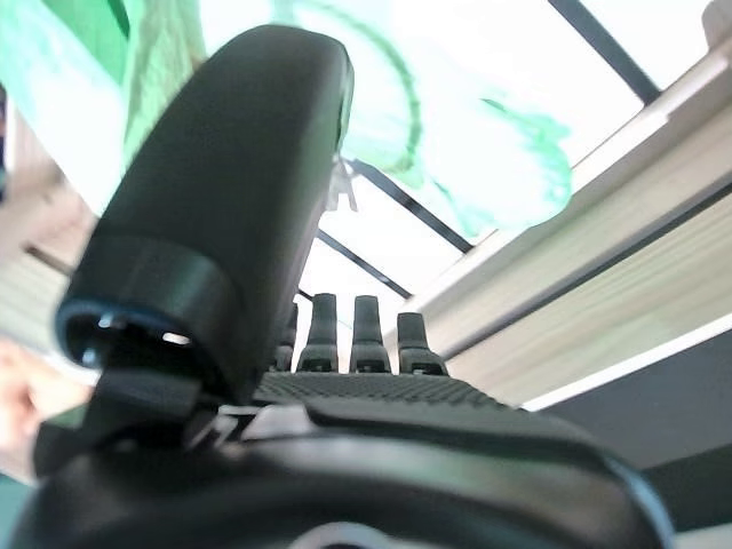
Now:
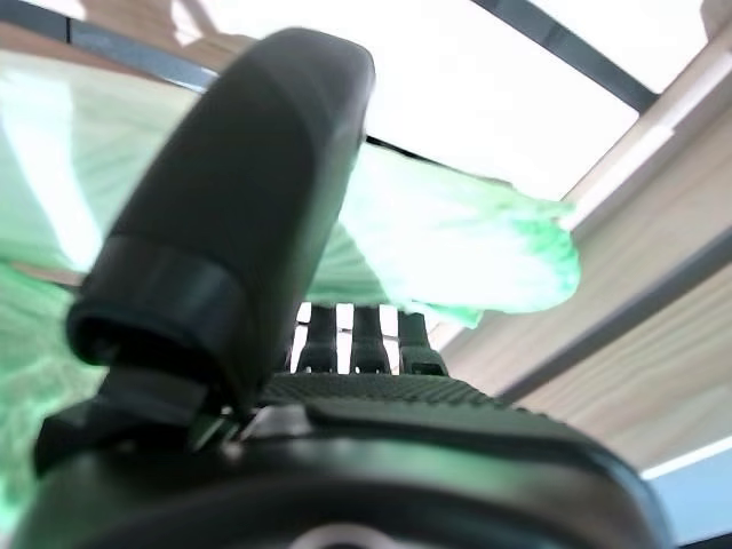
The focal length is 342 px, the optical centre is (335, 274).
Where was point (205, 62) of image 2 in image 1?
out of view
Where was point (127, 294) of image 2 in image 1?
on the gripper
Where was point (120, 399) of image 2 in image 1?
on the gripper
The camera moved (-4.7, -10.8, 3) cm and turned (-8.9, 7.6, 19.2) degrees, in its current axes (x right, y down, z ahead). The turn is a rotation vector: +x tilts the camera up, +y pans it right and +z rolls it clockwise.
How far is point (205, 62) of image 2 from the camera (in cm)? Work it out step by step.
Same point in image 1: out of view, so can't triangulate
Depth ≈ 14.2 cm
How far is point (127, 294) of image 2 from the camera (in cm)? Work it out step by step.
Same point in image 1: it moves with the camera, so can't triangulate
Depth ≈ 4.6 cm
